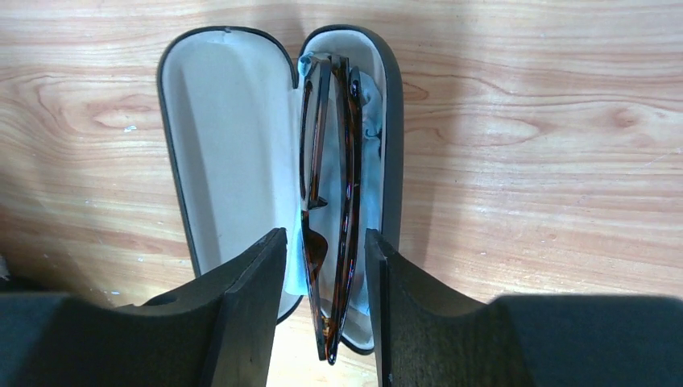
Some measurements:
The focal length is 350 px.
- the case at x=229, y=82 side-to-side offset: Left by 43 millimetres
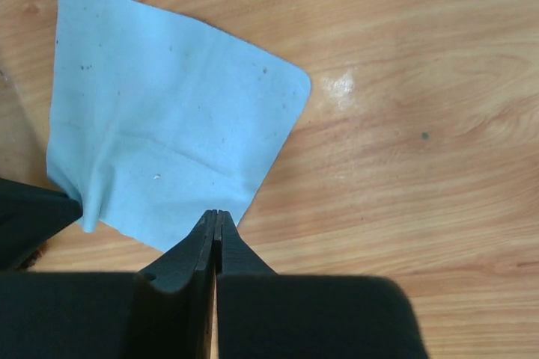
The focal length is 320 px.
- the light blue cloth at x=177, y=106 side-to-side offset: Left by 23 millimetres
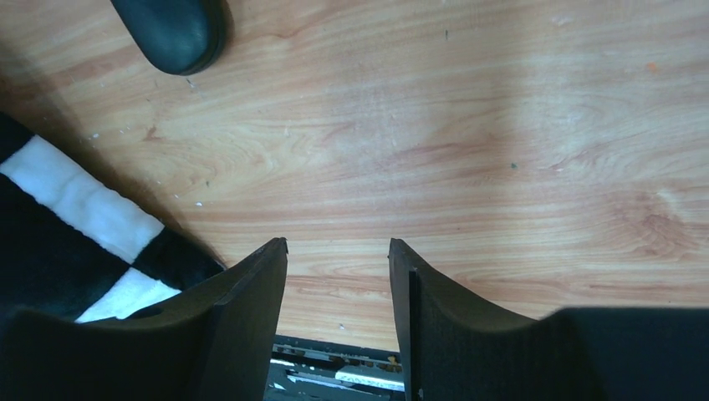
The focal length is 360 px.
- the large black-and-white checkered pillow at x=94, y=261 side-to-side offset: Left by 203 millimetres
